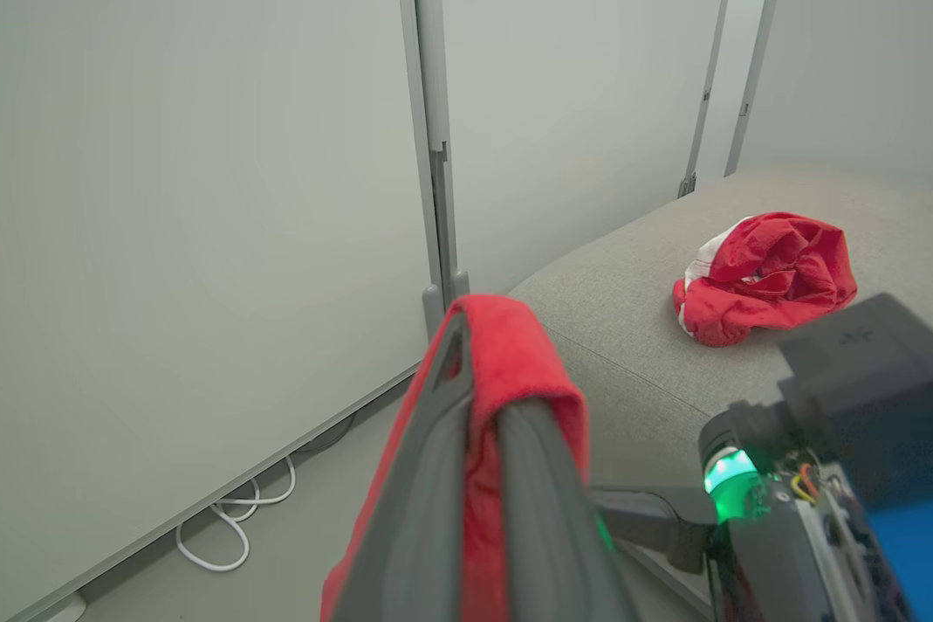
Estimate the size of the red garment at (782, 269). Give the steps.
True size ~ 19.4 cm
Opposite edges: (673, 299), (848, 252)
Size in the image = sqrt((848 - 673)**2 + (299 - 252)**2) = 181 px
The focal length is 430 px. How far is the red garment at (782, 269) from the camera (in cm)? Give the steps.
Distance from the camera = focal length * true size / size in the image = 430 * 19.4 / 181 = 46.1 cm
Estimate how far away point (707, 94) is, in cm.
138.0
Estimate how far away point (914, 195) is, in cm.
83.8
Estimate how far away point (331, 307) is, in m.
0.68
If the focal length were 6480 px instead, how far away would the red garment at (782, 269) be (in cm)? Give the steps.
Distance from the camera = focal length * true size / size in the image = 6480 * 19.4 / 181 = 694.5 cm
